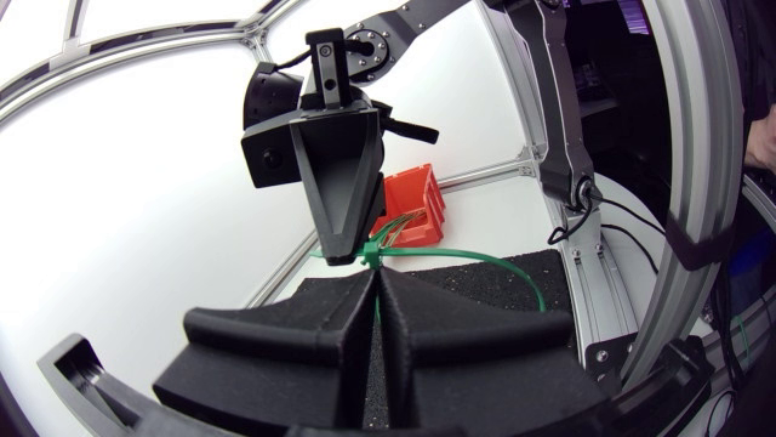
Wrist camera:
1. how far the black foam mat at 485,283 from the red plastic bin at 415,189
around 37.7 cm
